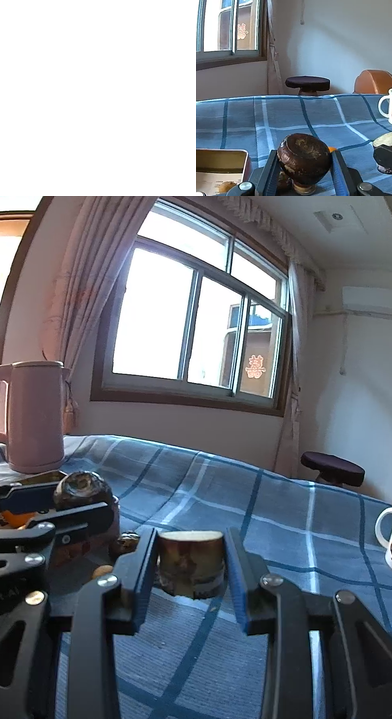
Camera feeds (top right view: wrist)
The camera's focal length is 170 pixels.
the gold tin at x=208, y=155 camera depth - 22 centimeters
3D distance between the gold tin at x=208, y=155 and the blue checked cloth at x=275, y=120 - 20 centimeters
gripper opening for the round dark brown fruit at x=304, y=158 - 4 centimeters
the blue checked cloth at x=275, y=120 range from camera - 40 centimeters
